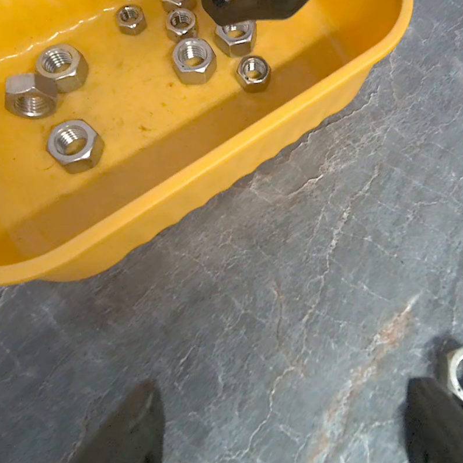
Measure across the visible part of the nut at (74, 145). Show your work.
Physical span ≈ 2.9 cm
Edge pixels: (56, 126), (94, 165)
Apparent span = √((94 - 56)² + (165 - 126)²) = 54 px
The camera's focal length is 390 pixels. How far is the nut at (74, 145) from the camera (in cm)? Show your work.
Distance = focal length · physical span / apparent span = 390 · 2.9 / 54 = 20.9 cm
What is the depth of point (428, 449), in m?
0.080
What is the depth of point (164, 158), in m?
0.222
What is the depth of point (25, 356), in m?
0.183
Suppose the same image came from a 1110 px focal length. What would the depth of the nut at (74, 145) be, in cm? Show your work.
Distance = focal length · physical span / apparent span = 1110 · 2.9 / 54 = 59.6 cm
